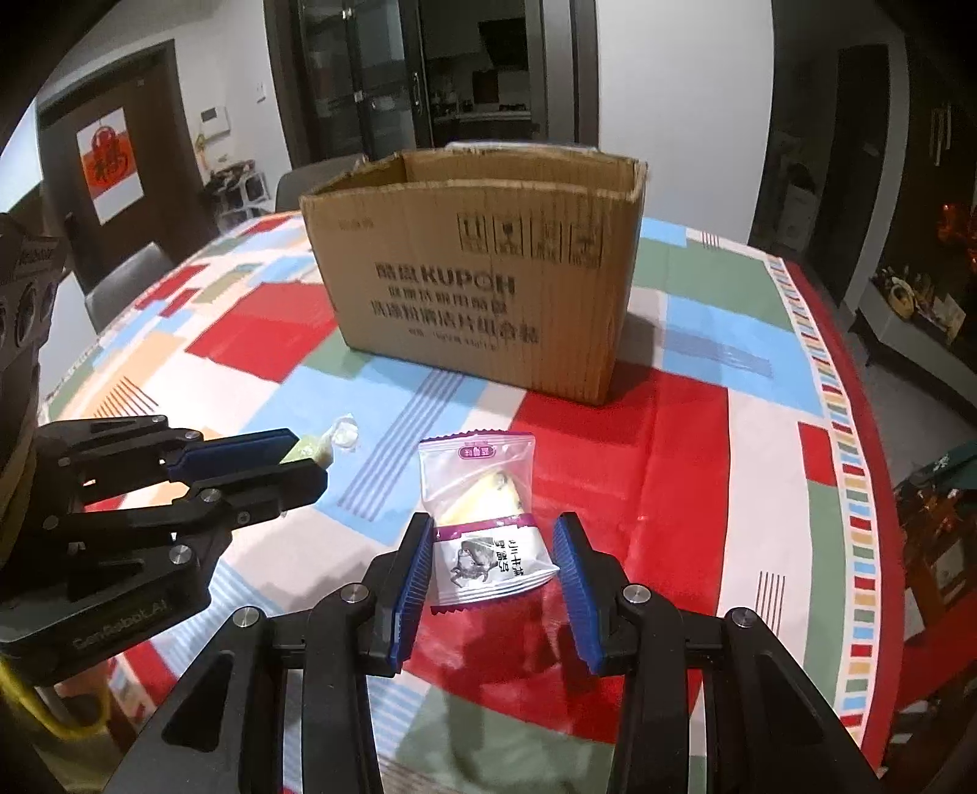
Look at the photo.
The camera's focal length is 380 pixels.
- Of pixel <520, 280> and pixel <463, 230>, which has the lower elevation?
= pixel <520, 280>
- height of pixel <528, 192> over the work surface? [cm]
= 14.9
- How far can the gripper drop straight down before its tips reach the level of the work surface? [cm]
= 7.9
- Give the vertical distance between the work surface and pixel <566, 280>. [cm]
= 9.9
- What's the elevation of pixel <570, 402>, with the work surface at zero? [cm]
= 0.0
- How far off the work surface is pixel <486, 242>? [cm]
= 11.7
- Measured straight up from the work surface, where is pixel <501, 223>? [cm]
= 13.0
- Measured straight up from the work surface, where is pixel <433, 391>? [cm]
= 0.0
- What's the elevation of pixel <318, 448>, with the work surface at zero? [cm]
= 9.3
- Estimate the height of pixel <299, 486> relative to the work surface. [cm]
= 9.4
